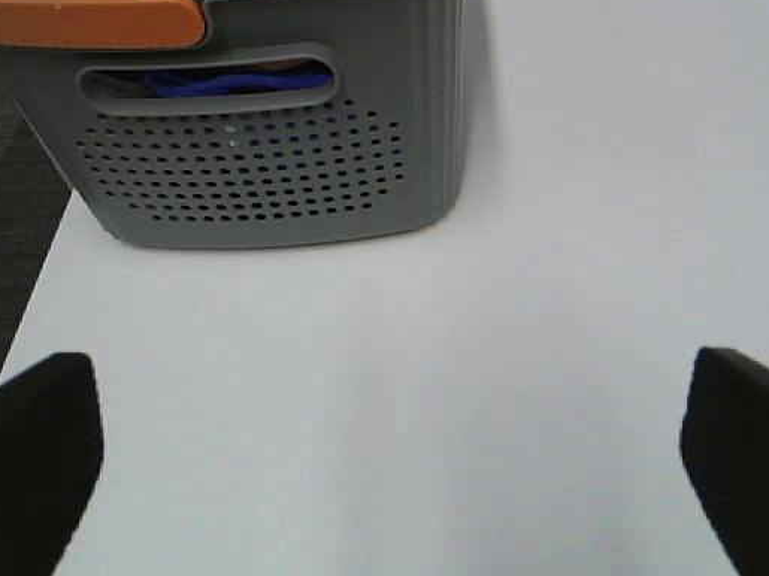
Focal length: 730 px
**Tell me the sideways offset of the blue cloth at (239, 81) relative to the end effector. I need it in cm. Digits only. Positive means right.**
-7.0

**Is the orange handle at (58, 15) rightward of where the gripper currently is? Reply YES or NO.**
NO

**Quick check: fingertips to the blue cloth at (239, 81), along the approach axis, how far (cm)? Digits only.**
25.1

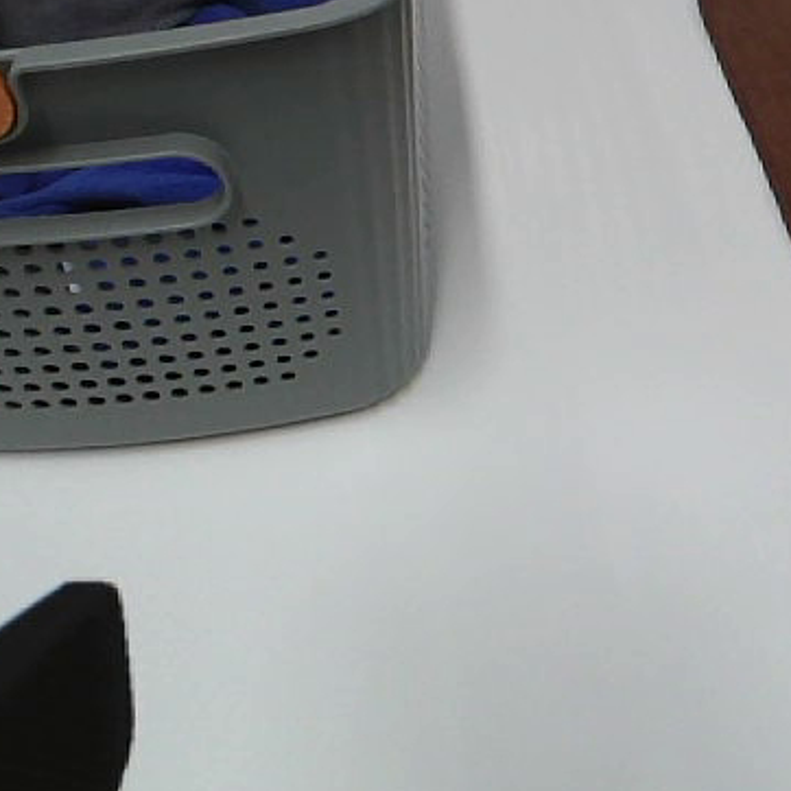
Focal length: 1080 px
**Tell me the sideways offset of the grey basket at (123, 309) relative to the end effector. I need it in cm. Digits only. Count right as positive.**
-12.1

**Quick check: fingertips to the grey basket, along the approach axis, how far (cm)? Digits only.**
25.5

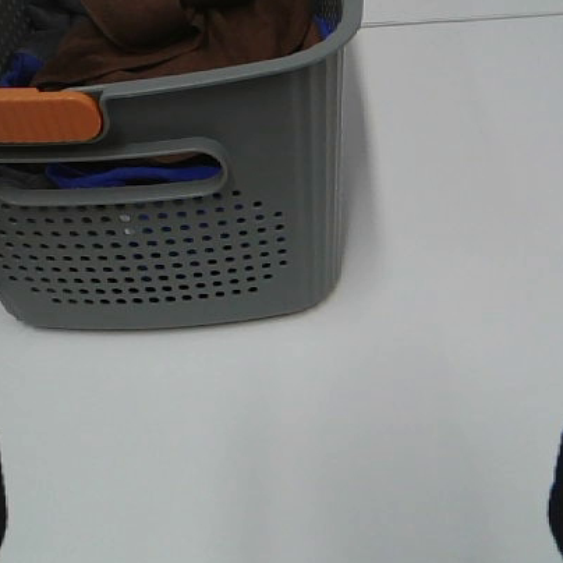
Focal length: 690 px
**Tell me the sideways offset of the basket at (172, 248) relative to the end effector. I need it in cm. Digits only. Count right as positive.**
-5.6

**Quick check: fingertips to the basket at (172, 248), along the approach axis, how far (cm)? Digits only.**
26.8

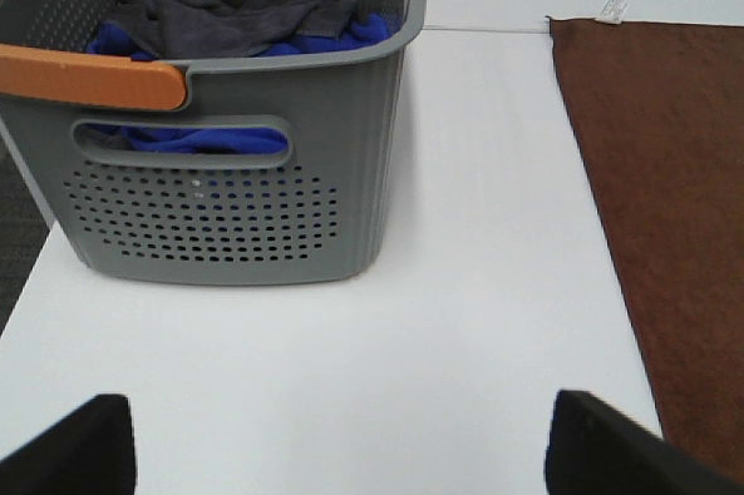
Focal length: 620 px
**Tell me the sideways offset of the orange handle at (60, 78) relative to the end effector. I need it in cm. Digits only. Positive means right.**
-13.3

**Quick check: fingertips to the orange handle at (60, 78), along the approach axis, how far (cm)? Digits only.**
21.9

